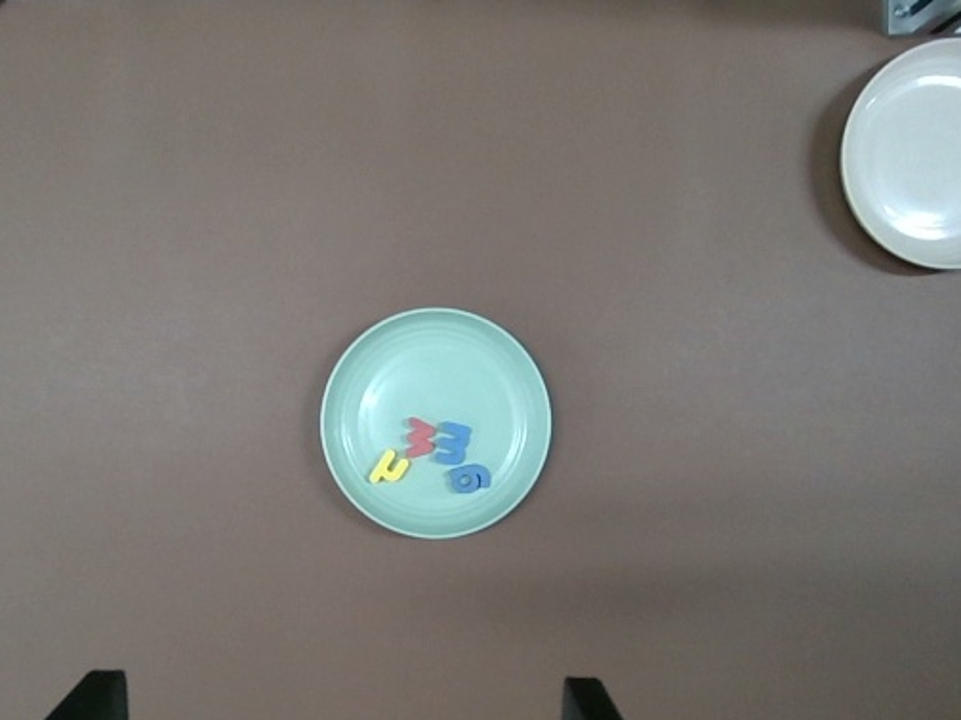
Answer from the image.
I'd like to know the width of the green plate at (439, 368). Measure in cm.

20 cm

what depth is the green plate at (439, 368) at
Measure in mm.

660 mm

